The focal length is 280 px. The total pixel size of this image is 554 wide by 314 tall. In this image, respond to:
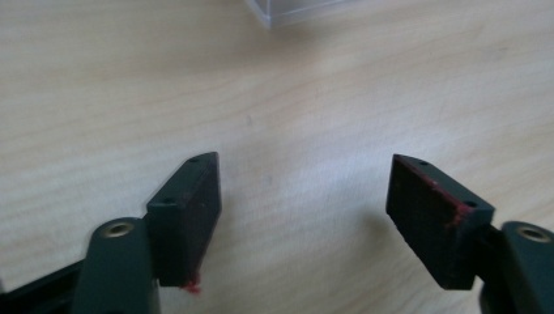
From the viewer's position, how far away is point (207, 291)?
12.3 cm

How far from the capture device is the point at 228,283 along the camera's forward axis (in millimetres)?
126
